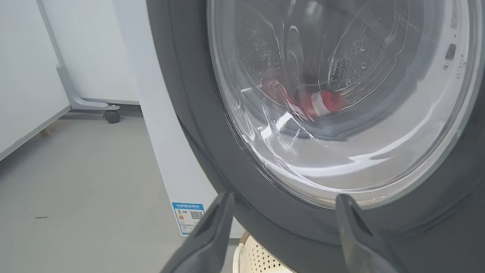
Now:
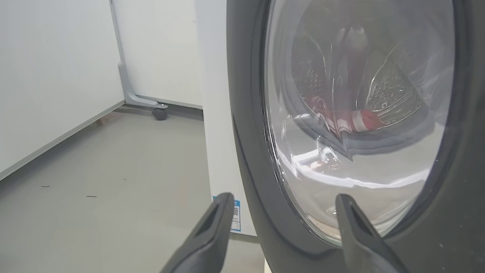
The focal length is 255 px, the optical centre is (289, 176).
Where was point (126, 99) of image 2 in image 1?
[72, 104]
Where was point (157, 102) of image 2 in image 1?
[107, 104]
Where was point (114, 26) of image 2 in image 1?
[44, 24]
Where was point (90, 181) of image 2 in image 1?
[39, 201]
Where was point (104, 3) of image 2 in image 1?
[28, 0]
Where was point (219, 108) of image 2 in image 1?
[160, 107]
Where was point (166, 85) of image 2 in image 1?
[114, 84]
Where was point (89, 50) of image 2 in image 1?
[18, 54]
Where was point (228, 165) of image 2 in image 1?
[184, 168]
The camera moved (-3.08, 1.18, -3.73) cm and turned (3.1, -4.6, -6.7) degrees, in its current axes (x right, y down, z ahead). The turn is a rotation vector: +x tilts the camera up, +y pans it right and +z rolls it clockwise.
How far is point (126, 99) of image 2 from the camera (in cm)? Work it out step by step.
In image 1: (72, 104)
Lens distortion: too large to triangulate
Depth ≈ 111.4 cm
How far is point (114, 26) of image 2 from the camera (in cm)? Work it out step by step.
In image 1: (44, 24)
Lens distortion: too large to triangulate
Depth ≈ 95.8 cm
